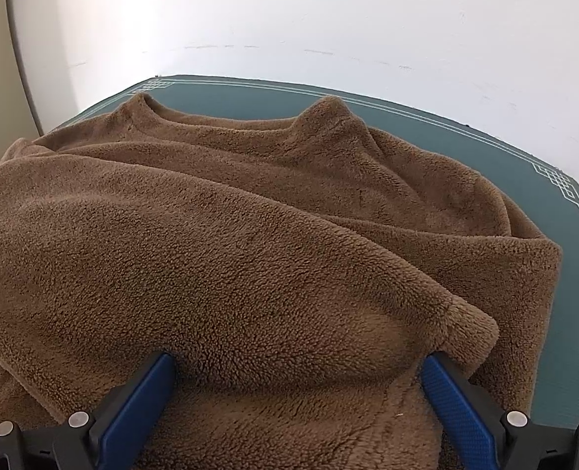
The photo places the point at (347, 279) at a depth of 10.9 cm.
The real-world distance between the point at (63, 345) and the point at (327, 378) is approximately 10.2 cm.
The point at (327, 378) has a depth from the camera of 9.4 cm.
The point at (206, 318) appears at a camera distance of 10.2 cm.
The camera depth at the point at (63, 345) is 9.0 cm.
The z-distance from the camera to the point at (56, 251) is 10.4 cm.
